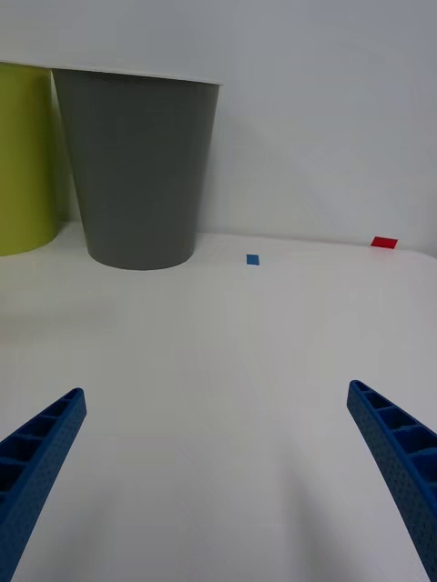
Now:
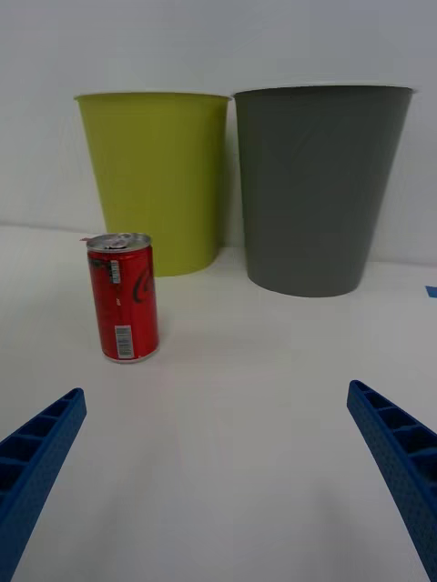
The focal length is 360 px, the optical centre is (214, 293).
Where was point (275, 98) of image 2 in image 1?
[90, 81]
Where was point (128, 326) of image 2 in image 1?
out of view
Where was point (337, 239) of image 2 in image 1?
[165, 217]
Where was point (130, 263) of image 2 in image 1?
out of view
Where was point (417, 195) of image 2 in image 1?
[240, 173]
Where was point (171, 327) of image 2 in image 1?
[3, 312]
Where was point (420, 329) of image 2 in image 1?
[235, 293]
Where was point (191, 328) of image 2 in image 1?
[25, 311]
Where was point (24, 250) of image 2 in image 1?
out of view
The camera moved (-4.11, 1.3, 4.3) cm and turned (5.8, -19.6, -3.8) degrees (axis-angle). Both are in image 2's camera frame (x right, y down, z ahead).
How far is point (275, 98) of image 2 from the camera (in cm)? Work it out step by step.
In image 1: (90, 81)
Lens distortion: too large to triangulate
Depth ≈ 34.4 cm
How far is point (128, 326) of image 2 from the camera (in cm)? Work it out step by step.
In image 1: out of view, so can't triangulate
Depth ≈ 29.7 cm
